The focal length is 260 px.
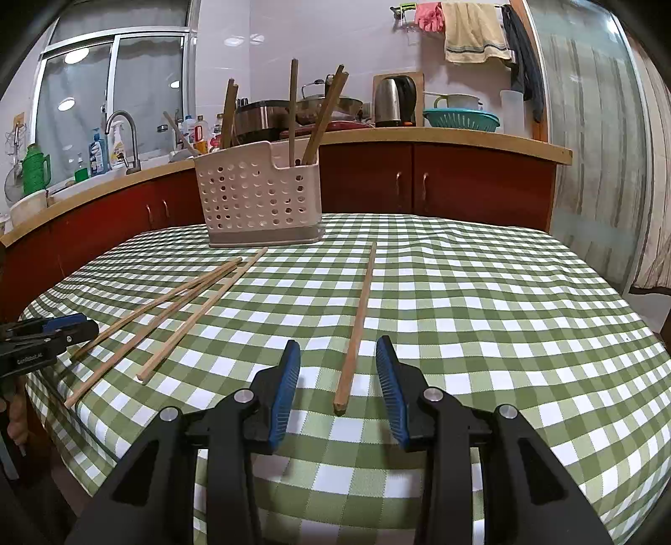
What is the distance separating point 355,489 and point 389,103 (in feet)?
3.123

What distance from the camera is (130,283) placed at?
0.278 m

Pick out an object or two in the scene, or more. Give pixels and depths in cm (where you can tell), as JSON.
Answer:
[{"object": "wooden counter", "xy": [440, 136], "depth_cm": 50.0}, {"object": "green checked tablecloth", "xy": [482, 302], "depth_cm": 19.4}, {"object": "lone chopstick", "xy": [358, 323], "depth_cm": 17.7}, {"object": "kettle", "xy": [387, 103], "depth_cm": 70.8}, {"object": "sink tap", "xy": [135, 145]}]

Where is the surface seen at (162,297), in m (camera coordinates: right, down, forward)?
(-0.184, 0.015, 0.226)

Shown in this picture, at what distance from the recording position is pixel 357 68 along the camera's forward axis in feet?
3.190

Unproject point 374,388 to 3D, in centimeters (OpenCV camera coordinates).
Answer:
(2.0, 5.7, 13.0)

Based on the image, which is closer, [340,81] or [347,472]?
[347,472]

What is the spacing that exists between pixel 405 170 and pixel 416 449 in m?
0.657

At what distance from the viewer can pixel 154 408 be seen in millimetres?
112

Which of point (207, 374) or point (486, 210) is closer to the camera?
point (207, 374)

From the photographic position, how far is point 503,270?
0.804 ft

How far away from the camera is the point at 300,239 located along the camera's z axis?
0.347 m

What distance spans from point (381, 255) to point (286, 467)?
9.59 inches

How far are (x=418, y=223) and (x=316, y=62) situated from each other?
4.414ft

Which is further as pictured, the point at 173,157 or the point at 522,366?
the point at 173,157

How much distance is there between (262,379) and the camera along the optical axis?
9.0cm

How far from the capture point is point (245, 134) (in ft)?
3.164

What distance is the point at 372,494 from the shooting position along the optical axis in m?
0.078
